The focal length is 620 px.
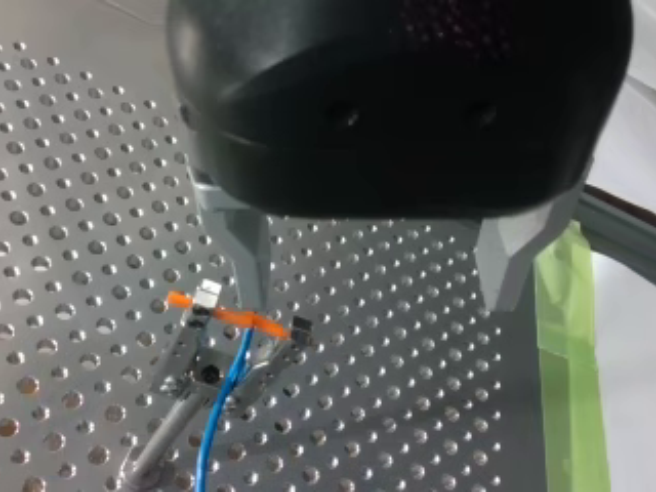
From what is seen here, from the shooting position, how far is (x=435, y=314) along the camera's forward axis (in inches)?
15.73

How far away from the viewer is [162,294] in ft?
1.081

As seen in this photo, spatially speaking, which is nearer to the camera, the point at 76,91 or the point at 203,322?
the point at 203,322

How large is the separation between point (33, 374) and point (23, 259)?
0.060 metres

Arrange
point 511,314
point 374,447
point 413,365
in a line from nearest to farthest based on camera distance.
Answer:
1. point 374,447
2. point 413,365
3. point 511,314

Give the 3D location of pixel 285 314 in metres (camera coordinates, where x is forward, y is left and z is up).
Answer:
(0.354, 0.024, -0.039)

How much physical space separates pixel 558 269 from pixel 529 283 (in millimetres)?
33

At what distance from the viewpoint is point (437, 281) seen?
41.4cm

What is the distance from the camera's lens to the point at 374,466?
1.077 ft

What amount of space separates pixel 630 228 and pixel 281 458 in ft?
1.301

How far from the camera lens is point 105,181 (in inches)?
13.80

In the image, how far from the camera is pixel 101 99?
37.9cm

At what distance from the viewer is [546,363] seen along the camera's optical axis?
0.416m

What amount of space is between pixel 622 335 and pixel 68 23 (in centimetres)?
43.8

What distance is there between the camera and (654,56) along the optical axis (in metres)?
0.766

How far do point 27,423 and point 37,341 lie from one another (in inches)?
1.53

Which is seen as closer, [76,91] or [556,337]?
[76,91]

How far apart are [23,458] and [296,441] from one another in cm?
12.5

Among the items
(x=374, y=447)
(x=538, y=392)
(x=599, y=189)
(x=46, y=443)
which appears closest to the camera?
(x=46, y=443)

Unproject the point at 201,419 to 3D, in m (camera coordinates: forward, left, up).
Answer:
(0.304, 0.062, -0.085)

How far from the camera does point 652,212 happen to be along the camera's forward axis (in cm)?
56.6

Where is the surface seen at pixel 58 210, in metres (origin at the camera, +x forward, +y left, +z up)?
(0.330, 0.142, 0.019)

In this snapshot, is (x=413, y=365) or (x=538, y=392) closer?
(x=413, y=365)
